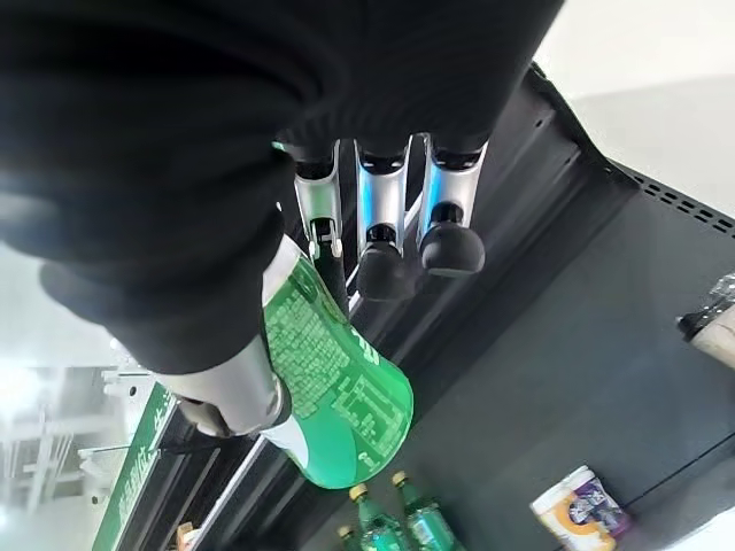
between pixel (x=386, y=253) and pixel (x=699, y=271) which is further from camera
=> pixel (x=699, y=271)
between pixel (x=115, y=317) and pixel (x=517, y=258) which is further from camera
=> pixel (x=517, y=258)
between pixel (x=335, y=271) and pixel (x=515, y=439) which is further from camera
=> pixel (x=515, y=439)
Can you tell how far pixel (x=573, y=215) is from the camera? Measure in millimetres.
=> approx. 575 mm
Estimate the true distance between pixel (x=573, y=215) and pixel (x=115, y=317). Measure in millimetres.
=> approx. 659 mm
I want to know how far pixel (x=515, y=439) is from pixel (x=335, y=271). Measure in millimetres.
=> approx. 583 mm
